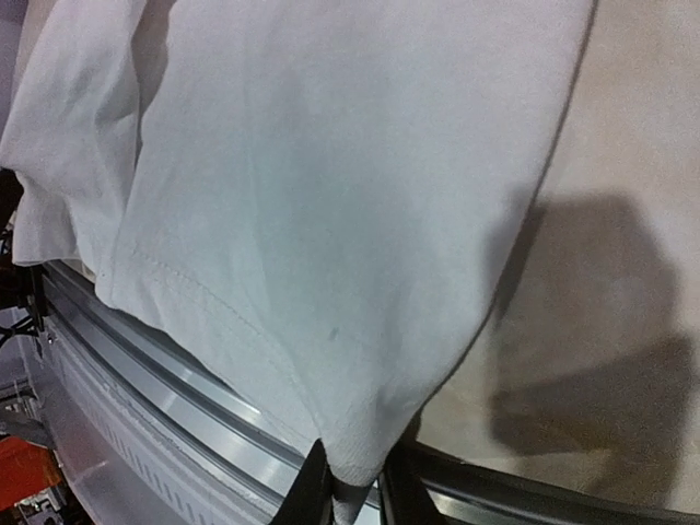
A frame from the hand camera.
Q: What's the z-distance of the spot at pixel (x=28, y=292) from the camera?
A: 0.275 metres
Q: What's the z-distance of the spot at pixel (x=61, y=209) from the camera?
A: 0.151 metres
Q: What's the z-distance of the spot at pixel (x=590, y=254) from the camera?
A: 0.063 metres
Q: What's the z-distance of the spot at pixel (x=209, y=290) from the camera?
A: 0.118 metres
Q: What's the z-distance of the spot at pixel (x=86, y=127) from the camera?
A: 0.118 metres
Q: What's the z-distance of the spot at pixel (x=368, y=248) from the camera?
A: 0.084 metres
